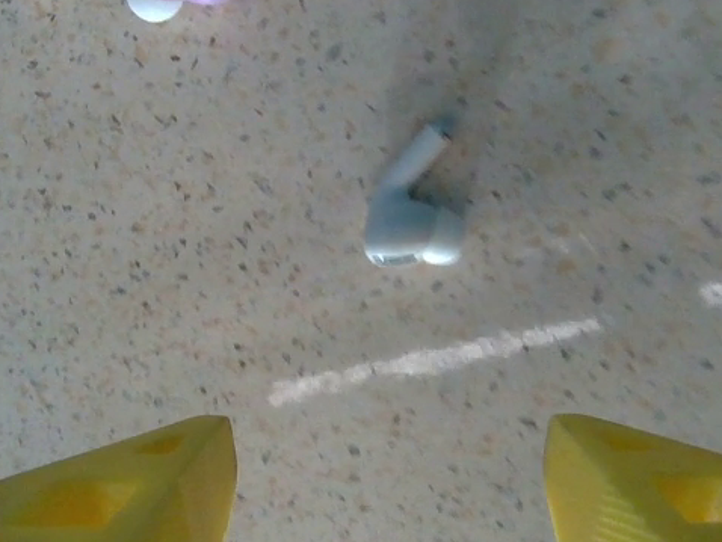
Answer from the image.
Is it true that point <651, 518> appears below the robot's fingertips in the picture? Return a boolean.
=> True
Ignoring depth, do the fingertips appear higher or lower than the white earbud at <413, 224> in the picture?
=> Lower
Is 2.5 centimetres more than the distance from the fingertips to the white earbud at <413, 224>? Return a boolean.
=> False
